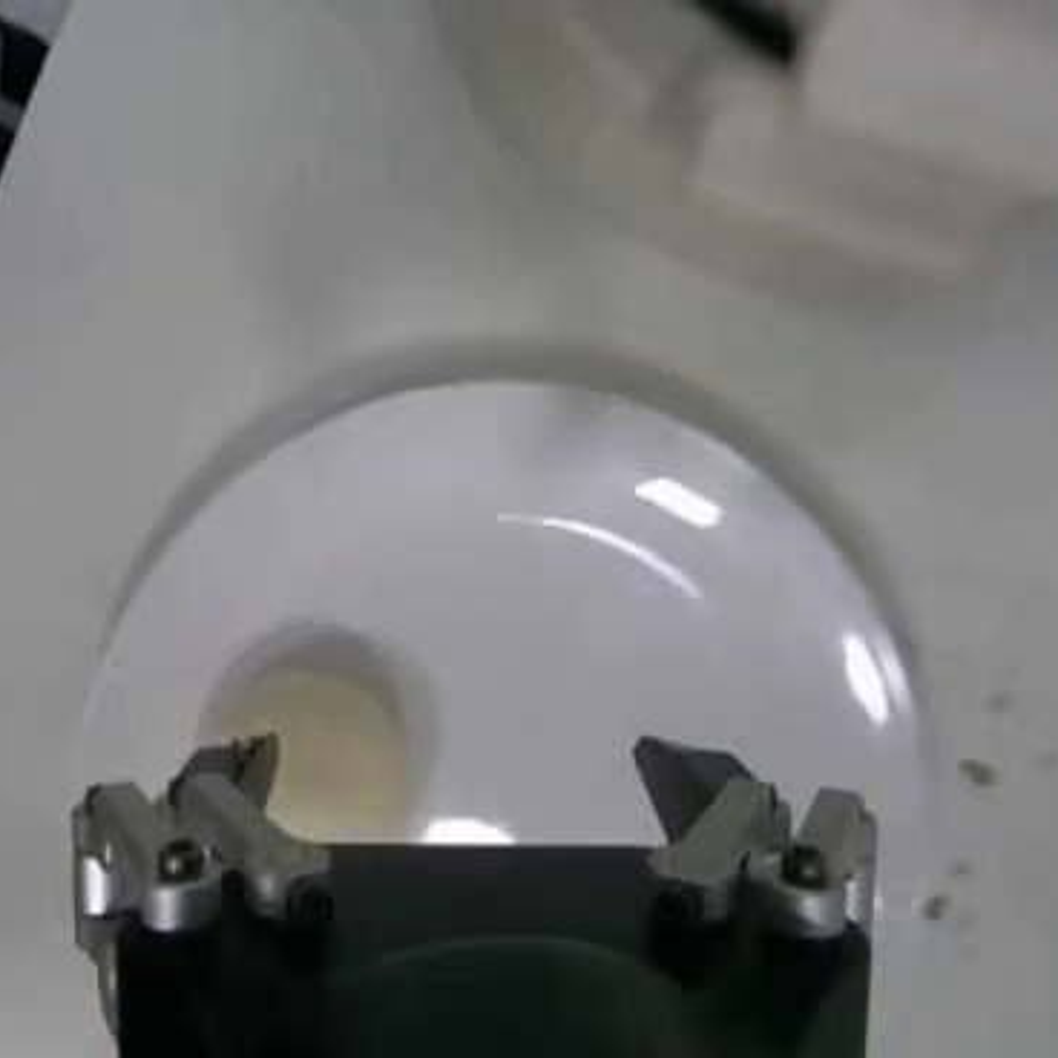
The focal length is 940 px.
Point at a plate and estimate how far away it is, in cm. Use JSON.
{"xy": [639, 579], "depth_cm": 36.9}
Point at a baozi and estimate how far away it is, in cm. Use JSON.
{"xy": [311, 740], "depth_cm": 35.8}
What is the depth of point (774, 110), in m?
0.234
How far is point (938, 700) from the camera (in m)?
0.380
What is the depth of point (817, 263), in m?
0.386
